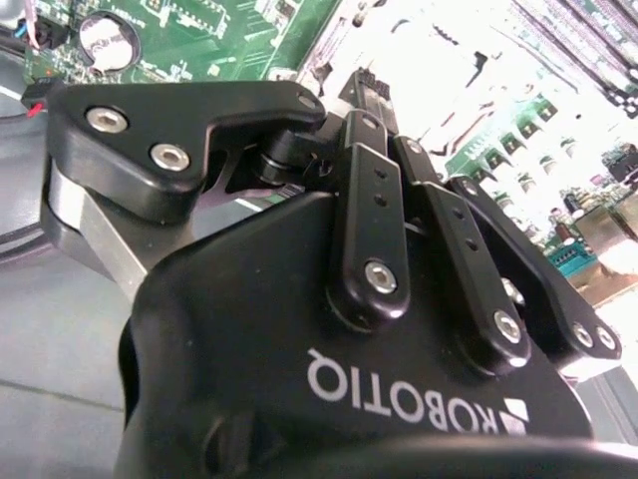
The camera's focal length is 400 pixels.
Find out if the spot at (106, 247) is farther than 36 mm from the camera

Yes

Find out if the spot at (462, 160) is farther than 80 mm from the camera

Yes

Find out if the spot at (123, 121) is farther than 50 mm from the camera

Yes

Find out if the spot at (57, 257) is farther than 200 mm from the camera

No

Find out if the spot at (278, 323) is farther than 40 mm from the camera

Yes

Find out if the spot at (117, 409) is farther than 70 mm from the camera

Yes

